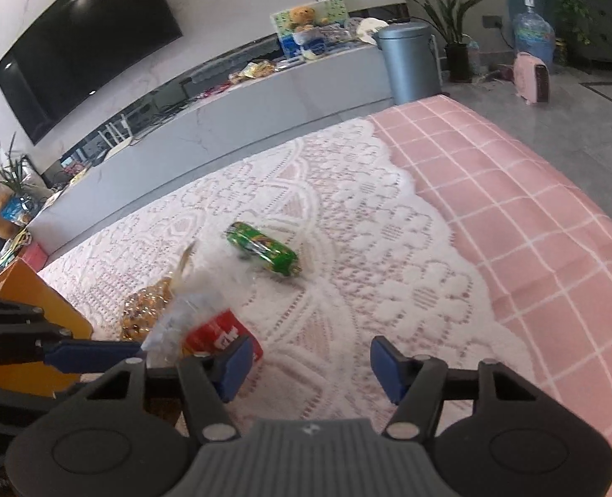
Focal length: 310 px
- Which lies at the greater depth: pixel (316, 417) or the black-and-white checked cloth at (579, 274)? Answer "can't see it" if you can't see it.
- can't see it
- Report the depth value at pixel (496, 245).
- 19.1cm
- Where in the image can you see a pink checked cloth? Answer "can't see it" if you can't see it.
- (526, 220)
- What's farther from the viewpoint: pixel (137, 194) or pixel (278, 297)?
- Pixel (137, 194)
